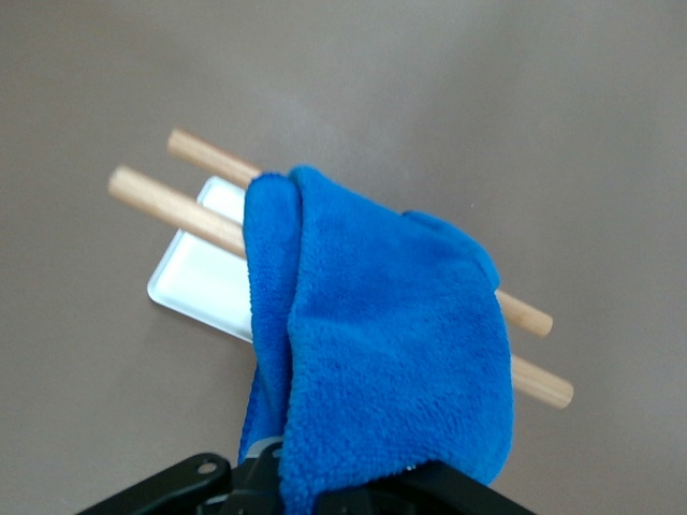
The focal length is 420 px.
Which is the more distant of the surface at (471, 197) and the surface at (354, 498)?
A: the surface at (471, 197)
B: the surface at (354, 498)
A: the surface at (471, 197)
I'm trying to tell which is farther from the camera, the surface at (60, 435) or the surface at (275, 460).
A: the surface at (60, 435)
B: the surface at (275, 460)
A: the surface at (60, 435)
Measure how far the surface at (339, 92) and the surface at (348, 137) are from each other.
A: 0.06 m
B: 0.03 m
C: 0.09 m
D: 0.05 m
D: 0.05 m
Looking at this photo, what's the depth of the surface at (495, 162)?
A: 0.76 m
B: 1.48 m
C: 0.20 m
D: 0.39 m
D: 0.39 m
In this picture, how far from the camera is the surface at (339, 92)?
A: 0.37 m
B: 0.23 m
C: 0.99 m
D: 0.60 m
A: 0.37 m
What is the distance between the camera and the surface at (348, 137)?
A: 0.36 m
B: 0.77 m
A: 0.36 m
